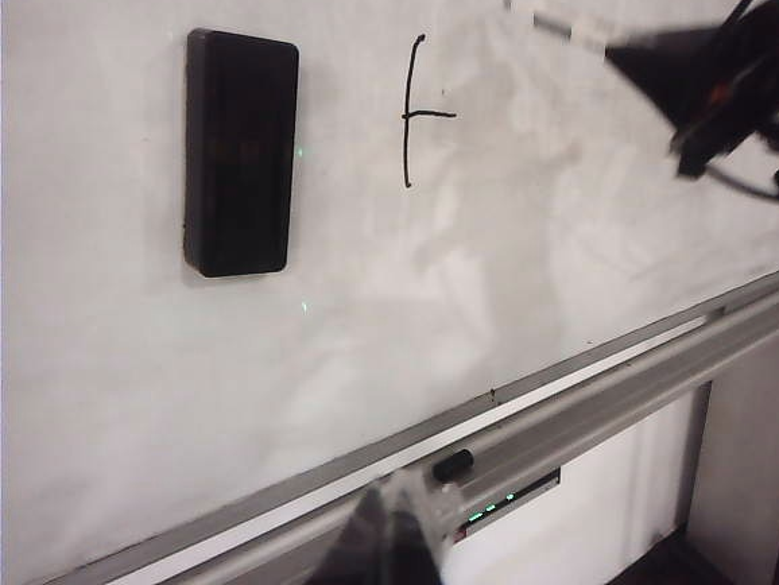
Question: Whats the length of the black rectangular eraser located at (240, 78)
No need to be exact.
Answer: Around 12 centimetres.

Question: How far back from the lens is the whiteboard located at (169, 390)? No need to be exact.
Answer: Around 36 centimetres.

Question: Depth estimate for the black rectangular eraser located at (240, 78), please. No need to be exact.
Answer: Around 31 centimetres.

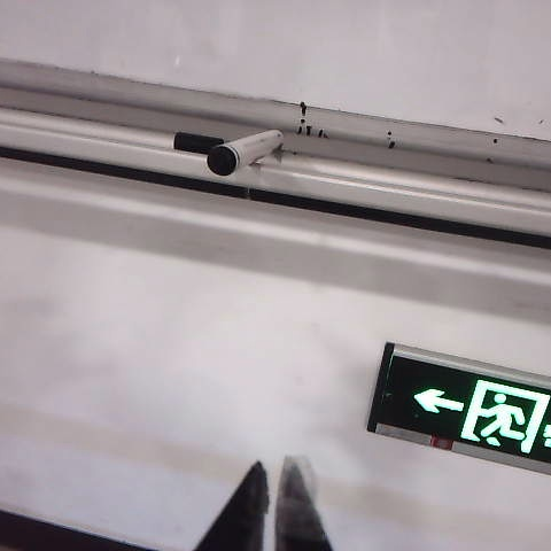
Question: How far back from the lens is the small black cap located at (220, 160)? No need to be exact.
Answer: Around 27 centimetres.

